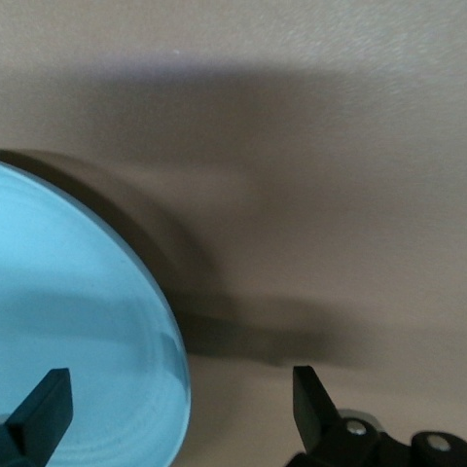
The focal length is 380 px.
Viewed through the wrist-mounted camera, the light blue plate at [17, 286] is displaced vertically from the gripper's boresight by 34mm up.
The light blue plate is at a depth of 177mm.
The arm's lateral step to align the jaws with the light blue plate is 80mm left.
